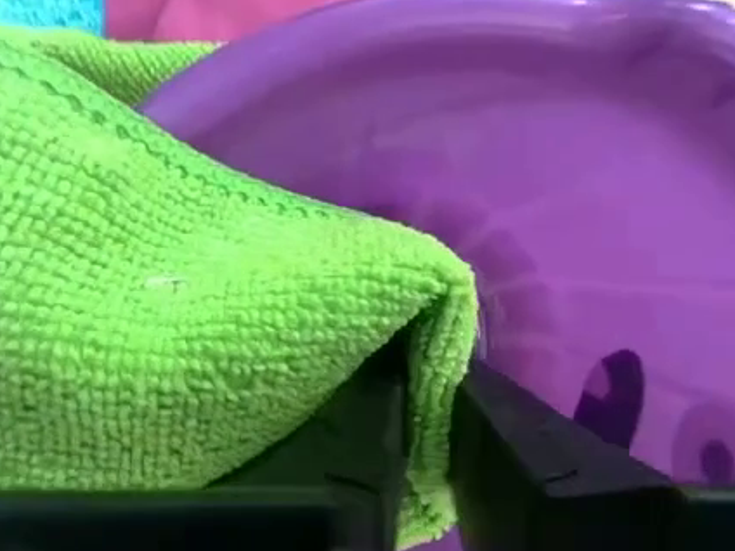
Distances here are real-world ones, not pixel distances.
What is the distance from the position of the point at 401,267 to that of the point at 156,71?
6.9 centimetres

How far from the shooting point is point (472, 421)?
0.08m

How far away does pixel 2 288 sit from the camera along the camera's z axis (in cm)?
8.4

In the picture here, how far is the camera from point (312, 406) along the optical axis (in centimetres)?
8.9

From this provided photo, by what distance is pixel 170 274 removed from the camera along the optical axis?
0.09 metres

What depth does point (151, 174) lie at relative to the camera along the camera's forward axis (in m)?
0.09

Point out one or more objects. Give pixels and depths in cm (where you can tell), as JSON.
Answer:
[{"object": "green cloth", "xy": [85, 267], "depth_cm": 8.9}, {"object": "purple bowl", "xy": [657, 196]}]

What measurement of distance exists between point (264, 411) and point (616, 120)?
0.283ft

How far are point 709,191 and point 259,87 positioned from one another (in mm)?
93

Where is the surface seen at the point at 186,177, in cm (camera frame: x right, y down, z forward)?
(-3.1, -1.7, 9.7)

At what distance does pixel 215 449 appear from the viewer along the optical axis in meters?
0.09

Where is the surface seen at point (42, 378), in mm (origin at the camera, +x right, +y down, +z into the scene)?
(-48, 15, 83)

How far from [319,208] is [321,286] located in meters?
0.02

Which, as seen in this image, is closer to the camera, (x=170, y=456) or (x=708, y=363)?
(x=170, y=456)

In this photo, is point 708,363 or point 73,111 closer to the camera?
point 73,111

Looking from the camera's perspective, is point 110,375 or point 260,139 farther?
point 260,139

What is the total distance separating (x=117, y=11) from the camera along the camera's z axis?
7.56 inches

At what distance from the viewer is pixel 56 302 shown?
0.282 ft
